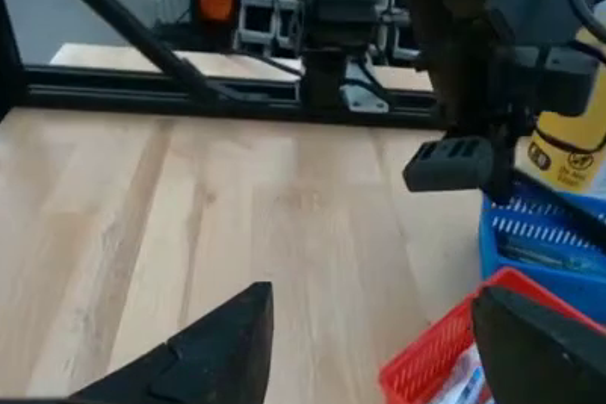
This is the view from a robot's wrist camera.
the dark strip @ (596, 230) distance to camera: 45 cm
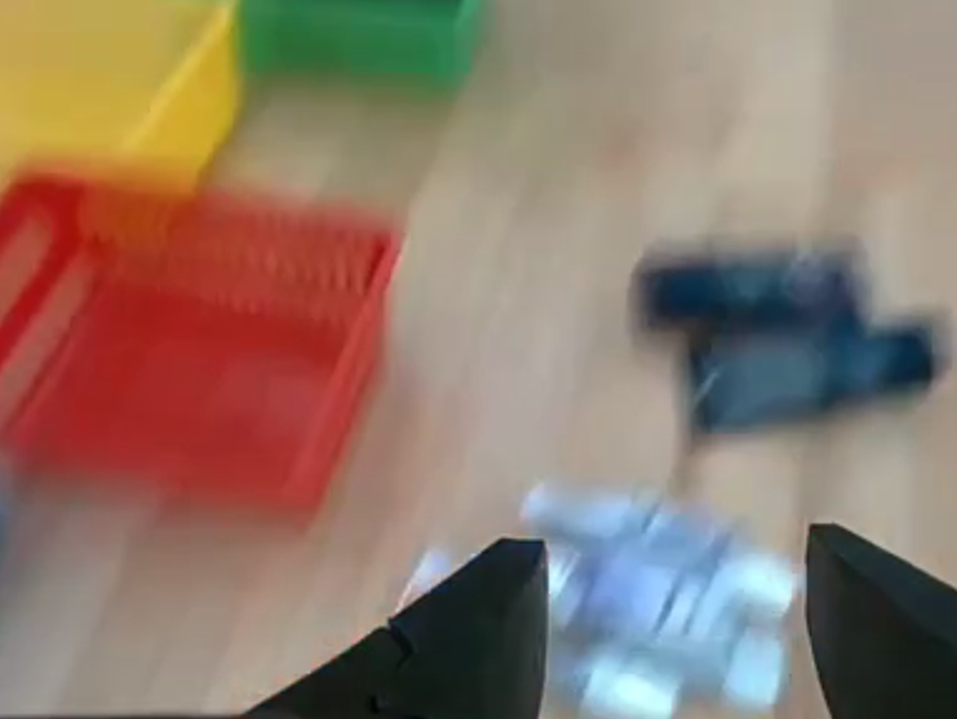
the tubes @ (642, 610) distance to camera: 27 cm
